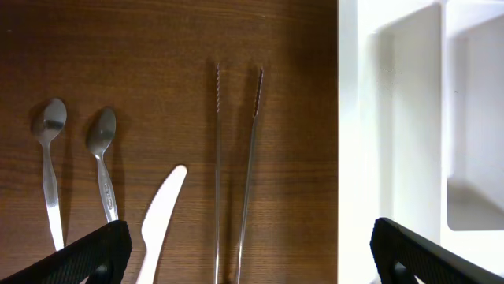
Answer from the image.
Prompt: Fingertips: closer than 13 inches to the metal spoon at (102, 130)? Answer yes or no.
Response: yes

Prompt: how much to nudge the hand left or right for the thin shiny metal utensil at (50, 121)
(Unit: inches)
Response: left: 7.2

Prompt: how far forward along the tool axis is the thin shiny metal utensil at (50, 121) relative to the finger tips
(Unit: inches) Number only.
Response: 5.6

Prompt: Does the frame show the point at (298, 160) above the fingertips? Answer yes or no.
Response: yes

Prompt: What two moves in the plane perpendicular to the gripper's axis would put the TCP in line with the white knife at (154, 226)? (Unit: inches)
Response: left: 3.6, down: 4.0

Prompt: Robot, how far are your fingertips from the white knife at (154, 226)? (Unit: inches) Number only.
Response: 6.8

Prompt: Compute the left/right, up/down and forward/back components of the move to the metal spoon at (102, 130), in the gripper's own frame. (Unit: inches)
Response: left: 5.4, down: 0.8, forward: 5.6

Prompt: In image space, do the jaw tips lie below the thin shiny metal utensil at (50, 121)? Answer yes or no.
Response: yes

